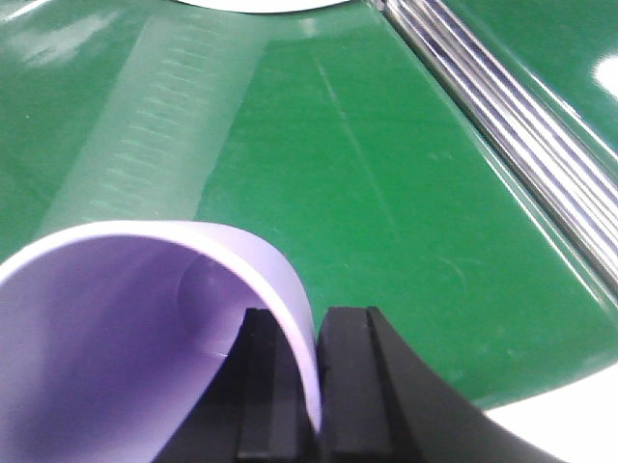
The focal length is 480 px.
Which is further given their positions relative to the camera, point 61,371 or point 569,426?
point 569,426

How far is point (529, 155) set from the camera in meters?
0.499

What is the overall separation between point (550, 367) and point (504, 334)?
4.3 centimetres

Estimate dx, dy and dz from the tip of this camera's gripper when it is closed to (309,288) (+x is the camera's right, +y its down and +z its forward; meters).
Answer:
(0.000, 0.037, 0.322)

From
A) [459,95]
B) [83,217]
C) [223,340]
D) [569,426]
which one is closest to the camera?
[223,340]

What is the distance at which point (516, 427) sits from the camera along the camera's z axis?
37.7cm

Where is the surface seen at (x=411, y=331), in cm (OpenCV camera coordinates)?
(8.9, 10.1, 42.0)

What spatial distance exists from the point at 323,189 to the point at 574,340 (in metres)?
0.261

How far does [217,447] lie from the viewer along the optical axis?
0.230ft

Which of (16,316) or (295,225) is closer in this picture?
(16,316)

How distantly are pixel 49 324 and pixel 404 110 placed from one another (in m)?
0.468

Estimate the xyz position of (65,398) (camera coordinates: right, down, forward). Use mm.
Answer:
(-63, 47, 125)

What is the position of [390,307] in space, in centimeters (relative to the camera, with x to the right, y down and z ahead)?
(7.3, 8.2, 43.0)

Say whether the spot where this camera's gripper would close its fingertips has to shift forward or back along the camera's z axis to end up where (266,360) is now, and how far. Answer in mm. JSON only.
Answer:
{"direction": "back", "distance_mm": 27}

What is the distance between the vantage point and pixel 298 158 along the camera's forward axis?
1.678ft

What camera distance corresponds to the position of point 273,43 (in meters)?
0.591

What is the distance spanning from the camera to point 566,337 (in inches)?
16.17

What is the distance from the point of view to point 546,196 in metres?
0.477

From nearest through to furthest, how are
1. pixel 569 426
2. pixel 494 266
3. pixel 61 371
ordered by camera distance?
pixel 61 371 → pixel 569 426 → pixel 494 266

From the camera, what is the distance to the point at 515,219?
1.525 ft

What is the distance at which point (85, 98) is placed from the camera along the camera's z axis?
0.567 meters

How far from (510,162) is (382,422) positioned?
0.476m

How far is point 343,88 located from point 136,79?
247 millimetres

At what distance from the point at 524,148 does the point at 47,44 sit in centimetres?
58.7

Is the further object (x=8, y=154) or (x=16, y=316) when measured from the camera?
(x=8, y=154)

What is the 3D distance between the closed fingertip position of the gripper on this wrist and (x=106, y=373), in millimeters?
65

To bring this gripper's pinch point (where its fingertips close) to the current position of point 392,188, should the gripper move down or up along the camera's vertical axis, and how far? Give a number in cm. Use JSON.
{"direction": "up", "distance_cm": 5.8}
